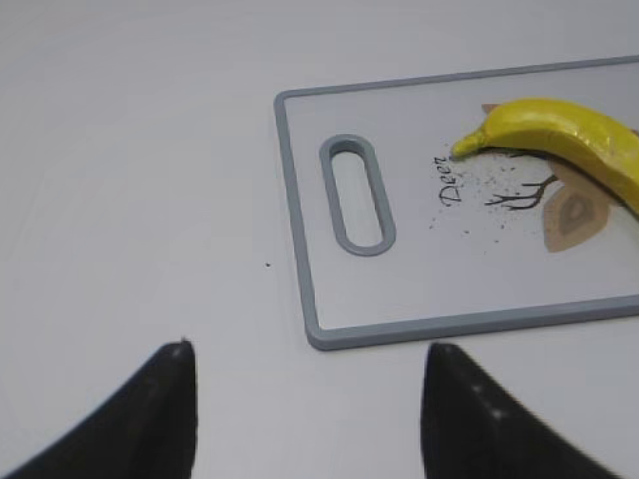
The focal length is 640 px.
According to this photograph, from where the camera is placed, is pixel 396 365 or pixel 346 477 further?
pixel 396 365

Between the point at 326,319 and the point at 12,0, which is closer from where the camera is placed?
the point at 326,319

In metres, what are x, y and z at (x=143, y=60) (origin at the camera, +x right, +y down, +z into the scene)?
(-0.150, -0.153, 0.540)

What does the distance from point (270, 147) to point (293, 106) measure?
4.5 centimetres

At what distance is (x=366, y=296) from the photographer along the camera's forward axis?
0.391m

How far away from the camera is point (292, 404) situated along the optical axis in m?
0.356

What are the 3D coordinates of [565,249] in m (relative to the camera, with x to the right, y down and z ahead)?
(0.156, 0.006, 0.414)

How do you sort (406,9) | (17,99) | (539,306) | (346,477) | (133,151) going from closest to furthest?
(346,477), (539,306), (133,151), (17,99), (406,9)

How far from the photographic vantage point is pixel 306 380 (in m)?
0.364

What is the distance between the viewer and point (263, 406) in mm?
355

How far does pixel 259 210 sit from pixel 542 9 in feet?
1.108

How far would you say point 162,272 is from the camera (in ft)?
1.339

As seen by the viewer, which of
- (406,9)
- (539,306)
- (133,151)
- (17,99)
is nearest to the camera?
(539,306)

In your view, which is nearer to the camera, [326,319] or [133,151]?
[326,319]

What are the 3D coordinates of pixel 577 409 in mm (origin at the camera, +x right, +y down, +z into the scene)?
(140, 92, 357)

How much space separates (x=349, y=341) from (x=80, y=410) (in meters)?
0.155

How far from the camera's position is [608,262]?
0.408 m

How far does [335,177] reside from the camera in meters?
0.456

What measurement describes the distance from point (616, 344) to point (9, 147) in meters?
0.437

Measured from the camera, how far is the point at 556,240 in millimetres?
419

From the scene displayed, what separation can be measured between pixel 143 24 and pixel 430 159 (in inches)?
11.72

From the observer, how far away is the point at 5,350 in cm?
37.4

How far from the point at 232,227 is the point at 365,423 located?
158 millimetres
